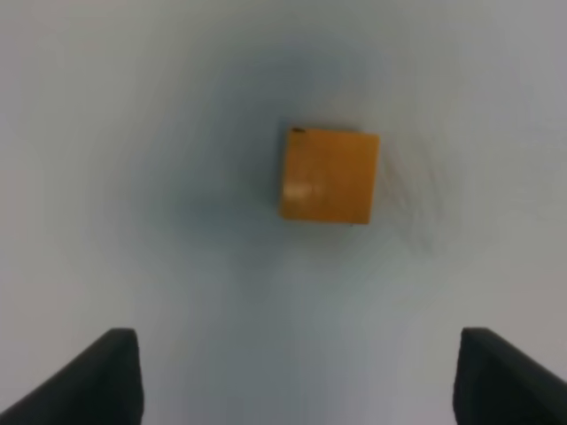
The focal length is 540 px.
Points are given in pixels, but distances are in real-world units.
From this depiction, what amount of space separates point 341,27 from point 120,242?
0.168 meters

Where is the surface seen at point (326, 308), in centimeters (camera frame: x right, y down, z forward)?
(2.2, 5.4, 31.0)

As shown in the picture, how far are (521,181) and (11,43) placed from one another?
284 millimetres

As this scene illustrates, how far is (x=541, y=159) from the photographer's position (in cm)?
30.0

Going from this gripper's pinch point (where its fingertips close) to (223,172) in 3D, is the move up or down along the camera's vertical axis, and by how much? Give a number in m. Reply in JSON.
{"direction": "up", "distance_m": 0.054}

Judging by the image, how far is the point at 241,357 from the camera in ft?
1.027

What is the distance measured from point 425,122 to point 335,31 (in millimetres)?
69

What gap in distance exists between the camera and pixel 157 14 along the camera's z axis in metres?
0.283

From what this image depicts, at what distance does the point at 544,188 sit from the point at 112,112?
0.241m

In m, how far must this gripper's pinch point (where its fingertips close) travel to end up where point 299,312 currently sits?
0.188

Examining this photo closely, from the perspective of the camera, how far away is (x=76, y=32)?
0.283 m

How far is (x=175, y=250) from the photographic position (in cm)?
30.2

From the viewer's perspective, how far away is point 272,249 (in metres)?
0.303

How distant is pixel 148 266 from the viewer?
30.3 centimetres

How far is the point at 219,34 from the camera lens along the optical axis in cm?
28.5

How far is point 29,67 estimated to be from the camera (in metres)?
0.285

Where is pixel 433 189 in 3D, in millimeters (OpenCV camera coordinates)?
(81, -15, 300)

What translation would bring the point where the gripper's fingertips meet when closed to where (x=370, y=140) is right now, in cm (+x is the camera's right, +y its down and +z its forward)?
(3.5, -6.5, 12.4)

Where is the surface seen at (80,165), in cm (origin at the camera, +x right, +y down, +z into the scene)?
(-11.3, -2.8, 29.3)

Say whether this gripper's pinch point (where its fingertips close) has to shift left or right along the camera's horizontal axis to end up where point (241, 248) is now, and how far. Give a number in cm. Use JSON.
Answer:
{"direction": "left", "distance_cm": 3.0}

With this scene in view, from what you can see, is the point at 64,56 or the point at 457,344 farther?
the point at 457,344

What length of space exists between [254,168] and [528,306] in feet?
0.582

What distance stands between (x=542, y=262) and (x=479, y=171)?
0.066m
